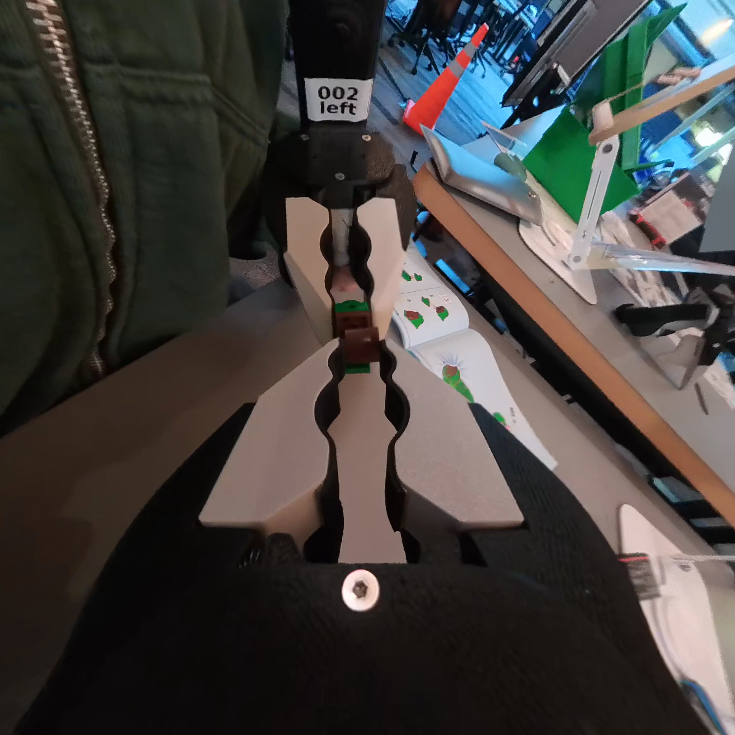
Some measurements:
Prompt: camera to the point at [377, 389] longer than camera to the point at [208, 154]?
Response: yes

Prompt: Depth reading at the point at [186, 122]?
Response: approximately 13.5 centimeters

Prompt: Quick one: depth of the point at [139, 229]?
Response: approximately 14.9 centimeters

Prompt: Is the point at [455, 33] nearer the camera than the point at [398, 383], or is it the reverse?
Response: the point at [398, 383]

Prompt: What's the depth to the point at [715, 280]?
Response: approximately 45.2 centimeters

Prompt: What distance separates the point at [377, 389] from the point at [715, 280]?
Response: approximately 52.1 centimeters

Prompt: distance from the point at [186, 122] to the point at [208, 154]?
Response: approximately 1.6 centimeters

